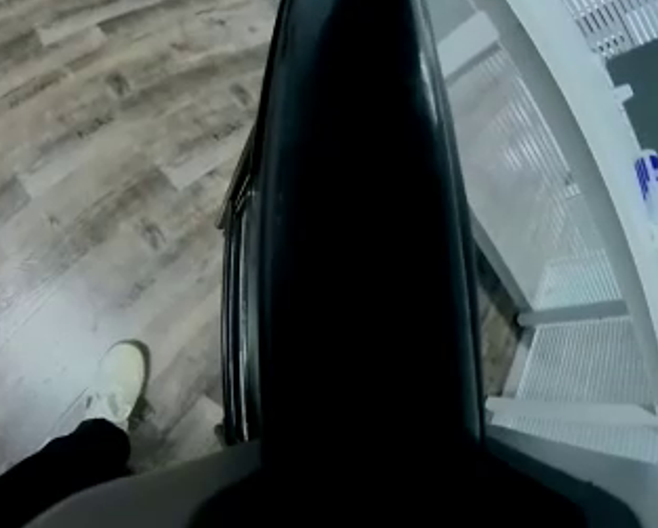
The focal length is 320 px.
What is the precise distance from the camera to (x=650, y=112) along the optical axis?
1.800 ft

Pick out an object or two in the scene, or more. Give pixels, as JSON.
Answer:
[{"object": "chair", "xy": [356, 224]}]

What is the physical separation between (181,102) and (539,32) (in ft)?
2.858

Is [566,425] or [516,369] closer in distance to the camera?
[566,425]

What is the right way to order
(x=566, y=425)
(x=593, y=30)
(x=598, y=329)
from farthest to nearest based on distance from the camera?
(x=598, y=329)
(x=566, y=425)
(x=593, y=30)

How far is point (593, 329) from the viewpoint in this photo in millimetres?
1092

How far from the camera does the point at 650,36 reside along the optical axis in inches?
17.84

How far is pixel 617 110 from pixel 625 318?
99.8 cm

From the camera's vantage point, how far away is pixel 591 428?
30.73 inches

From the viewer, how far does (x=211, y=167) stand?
2.758 feet

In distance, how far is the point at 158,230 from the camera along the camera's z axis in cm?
75.3

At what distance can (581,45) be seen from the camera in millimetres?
448

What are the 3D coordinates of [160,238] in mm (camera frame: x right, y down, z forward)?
(-408, -61, 752)

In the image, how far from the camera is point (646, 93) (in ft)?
1.742

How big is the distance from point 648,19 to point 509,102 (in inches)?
19.65

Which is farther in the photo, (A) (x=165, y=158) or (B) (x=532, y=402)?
(B) (x=532, y=402)

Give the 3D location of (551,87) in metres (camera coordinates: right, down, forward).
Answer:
(0.303, -0.261, 0.344)

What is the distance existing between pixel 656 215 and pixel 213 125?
1155 millimetres
